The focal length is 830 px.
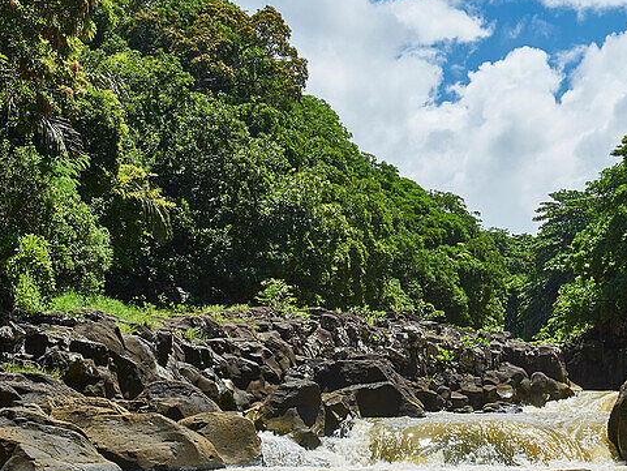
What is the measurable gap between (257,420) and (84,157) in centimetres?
1270

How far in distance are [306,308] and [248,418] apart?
19.2m

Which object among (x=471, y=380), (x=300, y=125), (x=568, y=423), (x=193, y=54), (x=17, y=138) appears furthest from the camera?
(x=300, y=125)

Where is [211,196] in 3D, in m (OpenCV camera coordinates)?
(-4.61, -1.86, 40.18)

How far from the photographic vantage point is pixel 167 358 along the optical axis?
22.3 metres

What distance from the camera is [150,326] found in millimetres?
25173

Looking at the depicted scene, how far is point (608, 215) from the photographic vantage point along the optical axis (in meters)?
39.0

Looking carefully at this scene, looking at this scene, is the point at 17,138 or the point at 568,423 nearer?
the point at 568,423

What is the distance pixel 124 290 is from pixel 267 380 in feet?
48.5

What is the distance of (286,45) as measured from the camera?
2229 inches

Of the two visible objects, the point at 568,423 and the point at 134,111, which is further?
the point at 134,111

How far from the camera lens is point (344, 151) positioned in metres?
68.3

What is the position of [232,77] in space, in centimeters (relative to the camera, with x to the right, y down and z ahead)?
(-459, -933, 5006)

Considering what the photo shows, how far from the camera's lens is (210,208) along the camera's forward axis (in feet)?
131

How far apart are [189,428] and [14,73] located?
36.3ft

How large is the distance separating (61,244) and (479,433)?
1364 centimetres

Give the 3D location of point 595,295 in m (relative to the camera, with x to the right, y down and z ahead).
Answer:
(13.58, 2.93, 38.45)

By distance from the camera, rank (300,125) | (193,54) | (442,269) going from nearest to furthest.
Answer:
1. (193,54)
2. (300,125)
3. (442,269)

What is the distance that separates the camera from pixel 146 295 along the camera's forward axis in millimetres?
38401

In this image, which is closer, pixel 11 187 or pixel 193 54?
pixel 11 187

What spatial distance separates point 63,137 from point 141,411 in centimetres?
1399

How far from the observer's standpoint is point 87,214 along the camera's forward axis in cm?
2779

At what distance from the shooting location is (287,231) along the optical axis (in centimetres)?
4171
